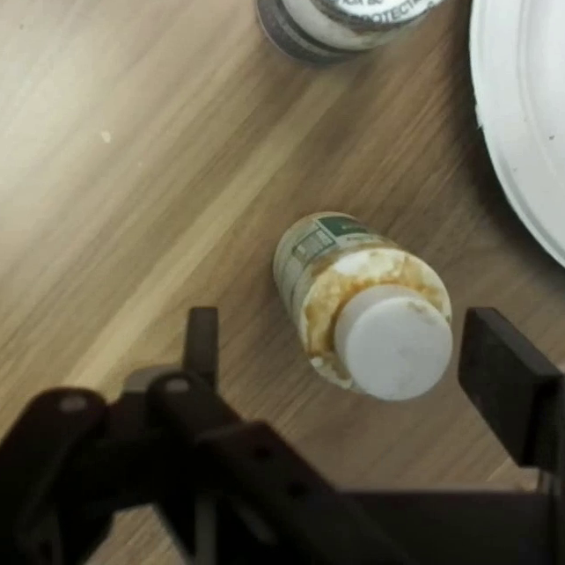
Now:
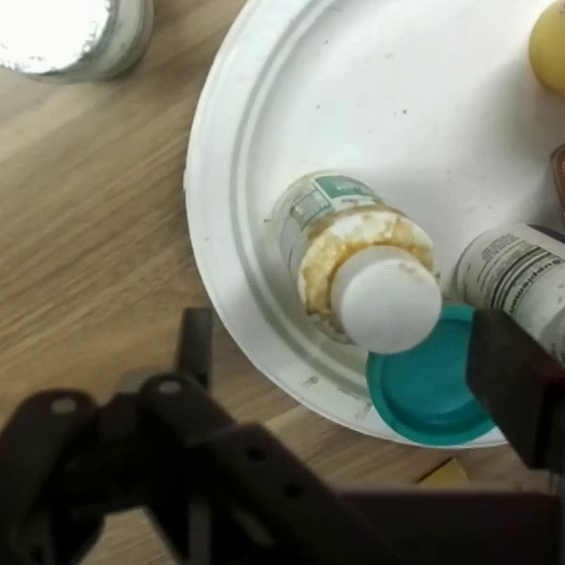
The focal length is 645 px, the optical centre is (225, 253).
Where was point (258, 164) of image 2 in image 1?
[533, 83]
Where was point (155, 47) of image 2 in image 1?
hidden
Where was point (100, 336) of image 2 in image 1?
hidden
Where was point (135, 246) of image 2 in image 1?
[423, 217]
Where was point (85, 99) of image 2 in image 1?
[336, 85]
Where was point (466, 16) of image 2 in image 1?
out of view
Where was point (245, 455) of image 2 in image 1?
on the gripper
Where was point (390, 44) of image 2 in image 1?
out of view
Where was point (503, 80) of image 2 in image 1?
out of view
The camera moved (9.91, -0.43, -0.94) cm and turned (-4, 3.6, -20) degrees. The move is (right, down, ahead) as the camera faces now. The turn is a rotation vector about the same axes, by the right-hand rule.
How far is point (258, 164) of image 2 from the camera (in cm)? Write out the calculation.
Same point in image 1: (533, 83)
Lens distortion: small
Without the rotation = (533, 83) rotated by (4, -3.6, 20) degrees = (536, 149)
Disparity in x = 536 − 258 = 278 px
Pixels from centre = 536 − 225 = 311 px
Depth = (focal length × move right − pixels from centre × move ahead) ÷ disparity = (645 × 9.91 − 311 × (-0.94)) ÷ 278 = (6391.95 − (-292.34)) ÷ 278 = 6684.29 ÷ 278 = 24.0 cm
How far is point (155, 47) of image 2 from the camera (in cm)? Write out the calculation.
Same point in image 1: hidden, so can't triangulate
Depth by eye ≈ 23.7 cm
